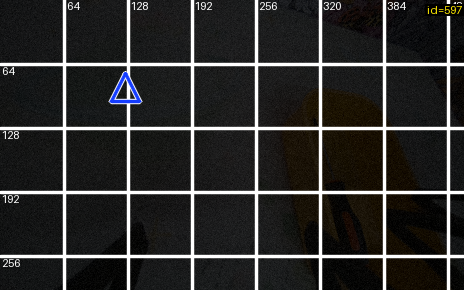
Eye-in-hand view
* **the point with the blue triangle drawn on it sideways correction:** 0.134 metres to the left
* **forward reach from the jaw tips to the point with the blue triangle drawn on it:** 0.165 metres
